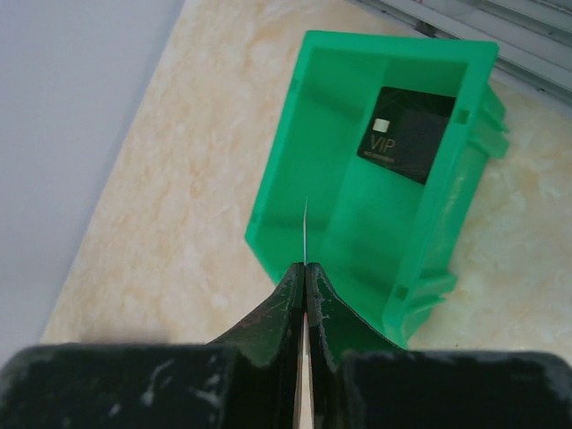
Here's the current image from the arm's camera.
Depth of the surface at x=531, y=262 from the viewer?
8.5 in
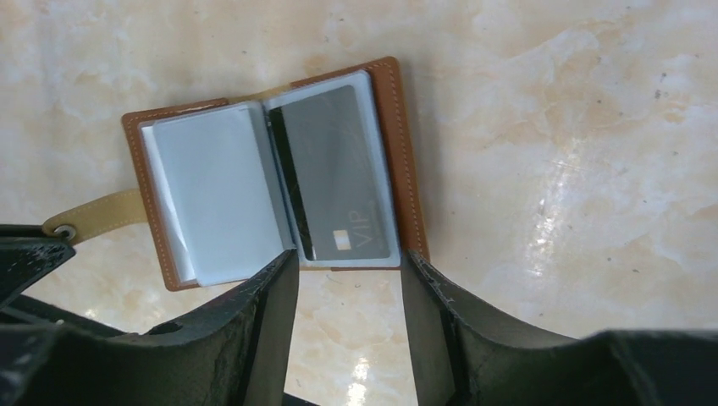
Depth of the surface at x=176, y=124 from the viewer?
7.7 in
